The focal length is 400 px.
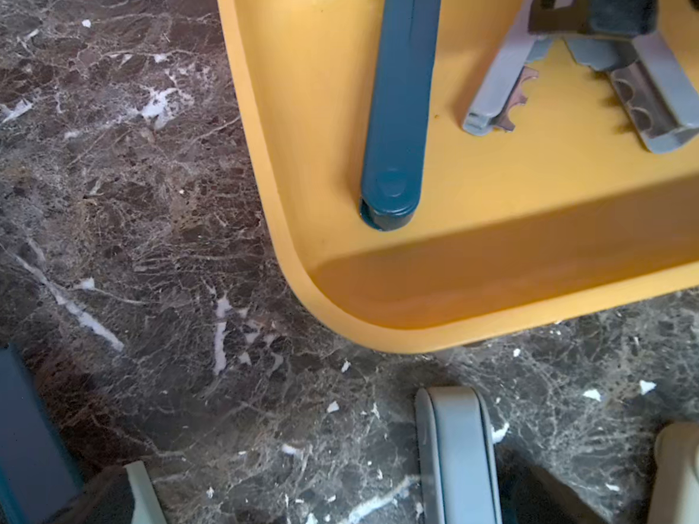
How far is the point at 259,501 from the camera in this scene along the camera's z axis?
19.3cm

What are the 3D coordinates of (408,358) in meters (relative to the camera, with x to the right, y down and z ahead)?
(0.030, 0.048, 0.215)

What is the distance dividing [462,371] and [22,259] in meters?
0.25

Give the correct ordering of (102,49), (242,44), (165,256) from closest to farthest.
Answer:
(242,44), (165,256), (102,49)

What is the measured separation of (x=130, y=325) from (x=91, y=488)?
14.8cm

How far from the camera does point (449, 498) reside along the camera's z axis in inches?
6.69

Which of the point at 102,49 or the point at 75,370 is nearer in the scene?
the point at 75,370

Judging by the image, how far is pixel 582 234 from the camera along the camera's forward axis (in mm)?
232

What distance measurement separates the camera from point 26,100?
24.2 centimetres

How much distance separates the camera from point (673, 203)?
0.24 m

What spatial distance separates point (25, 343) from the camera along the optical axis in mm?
205

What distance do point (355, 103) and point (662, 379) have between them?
21.8cm

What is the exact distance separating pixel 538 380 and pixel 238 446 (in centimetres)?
15.7

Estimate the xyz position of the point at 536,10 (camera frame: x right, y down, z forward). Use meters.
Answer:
(0.090, -0.115, 0.202)

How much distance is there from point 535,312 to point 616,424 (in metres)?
0.11

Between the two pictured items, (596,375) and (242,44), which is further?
(596,375)

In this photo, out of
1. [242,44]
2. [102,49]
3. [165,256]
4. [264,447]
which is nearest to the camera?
[242,44]

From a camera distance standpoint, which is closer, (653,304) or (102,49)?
(653,304)

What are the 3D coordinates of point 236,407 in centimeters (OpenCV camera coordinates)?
(-5.9, 7.1, 20.3)

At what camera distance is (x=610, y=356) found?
0.22 metres

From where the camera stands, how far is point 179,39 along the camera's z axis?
25.9 centimetres

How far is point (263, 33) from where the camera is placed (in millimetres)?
246

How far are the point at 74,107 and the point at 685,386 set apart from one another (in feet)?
1.25
